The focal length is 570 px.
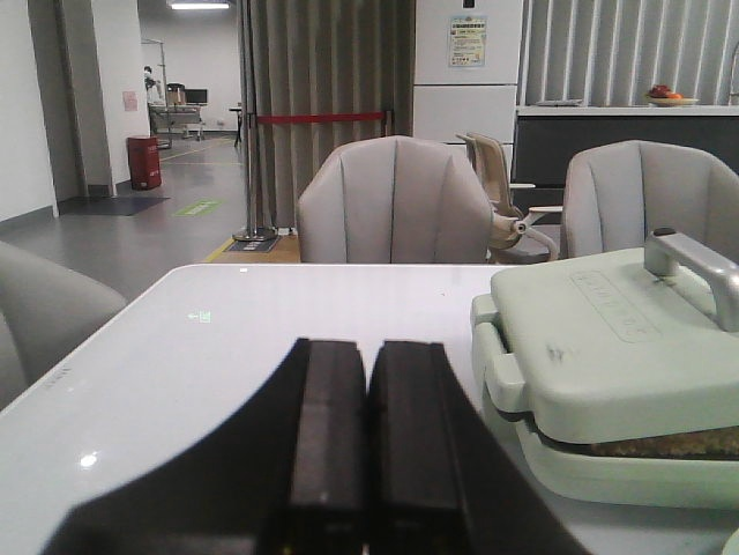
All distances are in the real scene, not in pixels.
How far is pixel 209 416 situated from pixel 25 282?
1.175 feet

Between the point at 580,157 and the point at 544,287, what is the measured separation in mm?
819

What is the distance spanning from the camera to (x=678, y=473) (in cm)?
34.9

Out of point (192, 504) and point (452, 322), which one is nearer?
point (192, 504)

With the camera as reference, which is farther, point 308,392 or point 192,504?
point 308,392

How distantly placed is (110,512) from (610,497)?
1.204 feet

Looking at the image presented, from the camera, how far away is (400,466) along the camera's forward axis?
78mm

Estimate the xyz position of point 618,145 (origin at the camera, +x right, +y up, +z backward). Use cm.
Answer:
(54.4, 23.8, -125.7)

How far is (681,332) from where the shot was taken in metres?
0.386

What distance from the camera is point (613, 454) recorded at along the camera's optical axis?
353 millimetres

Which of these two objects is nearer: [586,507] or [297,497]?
[297,497]

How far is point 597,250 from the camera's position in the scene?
1.201m

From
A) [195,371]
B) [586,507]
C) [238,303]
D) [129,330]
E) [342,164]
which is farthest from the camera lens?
[342,164]

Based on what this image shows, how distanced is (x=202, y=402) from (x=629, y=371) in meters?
0.365

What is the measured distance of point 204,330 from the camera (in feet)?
2.262

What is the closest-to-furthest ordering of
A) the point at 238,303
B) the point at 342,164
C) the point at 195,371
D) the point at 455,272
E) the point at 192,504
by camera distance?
the point at 192,504
the point at 195,371
the point at 238,303
the point at 455,272
the point at 342,164

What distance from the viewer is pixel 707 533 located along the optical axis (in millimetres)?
369

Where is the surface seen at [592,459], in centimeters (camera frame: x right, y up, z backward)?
(13.6, -12.5, -35.1)

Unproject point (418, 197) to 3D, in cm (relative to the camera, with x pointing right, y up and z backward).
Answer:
(11.9, 14.0, -139.8)

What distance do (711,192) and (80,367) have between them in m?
1.208

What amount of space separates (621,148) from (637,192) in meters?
0.102

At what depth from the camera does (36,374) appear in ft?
2.233

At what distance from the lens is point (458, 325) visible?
2.309ft
